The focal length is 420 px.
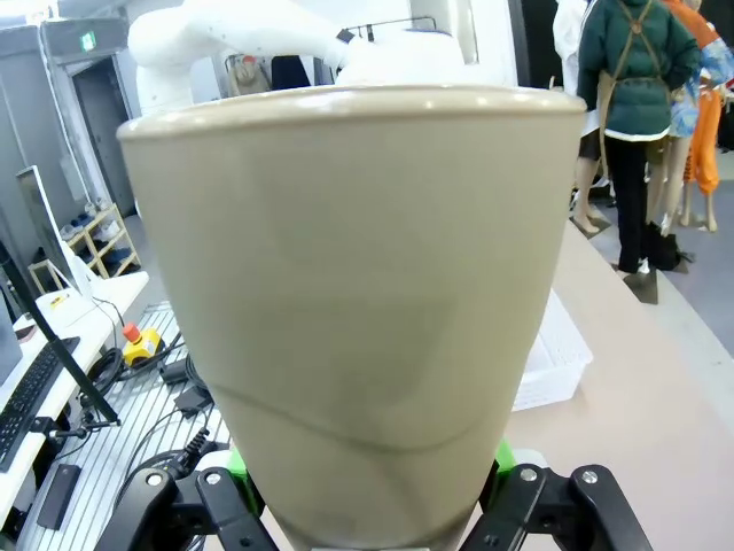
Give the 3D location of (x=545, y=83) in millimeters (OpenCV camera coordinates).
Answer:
(1692, -1981, 3402)

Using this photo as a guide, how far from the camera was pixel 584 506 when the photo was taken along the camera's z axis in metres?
0.079

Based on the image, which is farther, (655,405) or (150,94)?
(150,94)

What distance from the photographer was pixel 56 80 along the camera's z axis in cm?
253.1

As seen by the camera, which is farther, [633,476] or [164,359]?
[164,359]

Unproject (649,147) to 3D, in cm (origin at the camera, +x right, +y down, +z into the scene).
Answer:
(134.6, -68.5, 159.5)

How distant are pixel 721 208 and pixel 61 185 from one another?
202.71 inches

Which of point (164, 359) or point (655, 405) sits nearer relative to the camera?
point (655, 405)

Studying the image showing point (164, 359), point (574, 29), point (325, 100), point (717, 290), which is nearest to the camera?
point (325, 100)

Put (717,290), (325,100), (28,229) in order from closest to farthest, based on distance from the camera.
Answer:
(325,100), (717,290), (28,229)

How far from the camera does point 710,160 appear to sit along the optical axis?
1837mm

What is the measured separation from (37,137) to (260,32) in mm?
3134

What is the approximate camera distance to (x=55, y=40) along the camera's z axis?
233.5cm

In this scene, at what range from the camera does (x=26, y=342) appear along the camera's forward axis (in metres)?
0.947

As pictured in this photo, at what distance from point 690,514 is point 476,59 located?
3929mm

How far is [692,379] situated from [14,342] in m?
1.474

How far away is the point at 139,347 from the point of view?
32.82 inches

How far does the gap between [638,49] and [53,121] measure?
12.969 ft

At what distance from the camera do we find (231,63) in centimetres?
330.8

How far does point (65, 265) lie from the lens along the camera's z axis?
0.829 metres

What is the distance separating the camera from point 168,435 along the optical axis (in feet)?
2.245

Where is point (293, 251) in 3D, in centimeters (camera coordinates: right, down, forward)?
(-0.9, -0.5, 5.1)

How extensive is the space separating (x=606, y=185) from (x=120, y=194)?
5.190 metres
